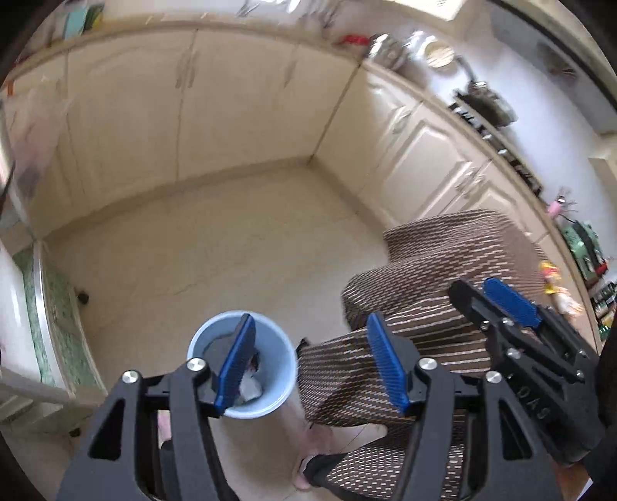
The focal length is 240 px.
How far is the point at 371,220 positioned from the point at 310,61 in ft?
2.974

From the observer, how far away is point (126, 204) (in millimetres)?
774

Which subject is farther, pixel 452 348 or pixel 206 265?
pixel 206 265

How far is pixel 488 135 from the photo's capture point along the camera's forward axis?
760 millimetres

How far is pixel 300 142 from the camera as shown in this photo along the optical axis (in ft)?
4.061

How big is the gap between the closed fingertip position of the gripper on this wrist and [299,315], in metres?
0.760

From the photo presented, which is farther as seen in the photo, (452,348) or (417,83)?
(417,83)

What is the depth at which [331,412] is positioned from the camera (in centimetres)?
38.8

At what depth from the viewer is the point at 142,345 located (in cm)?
58.1

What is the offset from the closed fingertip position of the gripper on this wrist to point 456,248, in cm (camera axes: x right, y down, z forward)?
(22.0, -4.9, 18.2)

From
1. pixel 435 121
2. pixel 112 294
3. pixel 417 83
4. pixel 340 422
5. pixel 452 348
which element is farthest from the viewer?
pixel 417 83

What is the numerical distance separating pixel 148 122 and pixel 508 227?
105.4cm

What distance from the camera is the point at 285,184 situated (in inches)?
50.02

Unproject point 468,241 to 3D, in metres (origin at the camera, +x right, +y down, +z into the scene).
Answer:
(0.233, -0.024, 0.296)

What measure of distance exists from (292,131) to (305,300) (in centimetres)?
85.9

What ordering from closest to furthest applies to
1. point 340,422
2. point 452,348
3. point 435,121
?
1. point 452,348
2. point 340,422
3. point 435,121

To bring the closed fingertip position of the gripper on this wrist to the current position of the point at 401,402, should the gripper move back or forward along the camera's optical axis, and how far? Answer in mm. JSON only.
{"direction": "back", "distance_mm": 63}

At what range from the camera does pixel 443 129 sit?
0.817 m

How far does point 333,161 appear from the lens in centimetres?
134.0

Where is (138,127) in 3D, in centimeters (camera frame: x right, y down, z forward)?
(-59.6, -45.1, 56.9)

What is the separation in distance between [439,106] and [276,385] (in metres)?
1.219

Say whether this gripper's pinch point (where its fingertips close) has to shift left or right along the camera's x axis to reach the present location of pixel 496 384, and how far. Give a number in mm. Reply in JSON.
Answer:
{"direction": "right", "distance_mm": 70}

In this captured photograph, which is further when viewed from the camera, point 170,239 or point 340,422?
point 170,239

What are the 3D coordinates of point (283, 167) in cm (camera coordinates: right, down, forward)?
(-16.2, -53.8, 135.2)

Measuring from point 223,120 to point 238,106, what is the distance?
0.083m

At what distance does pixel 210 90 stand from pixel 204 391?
93.5cm

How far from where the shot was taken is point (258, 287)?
0.872 m
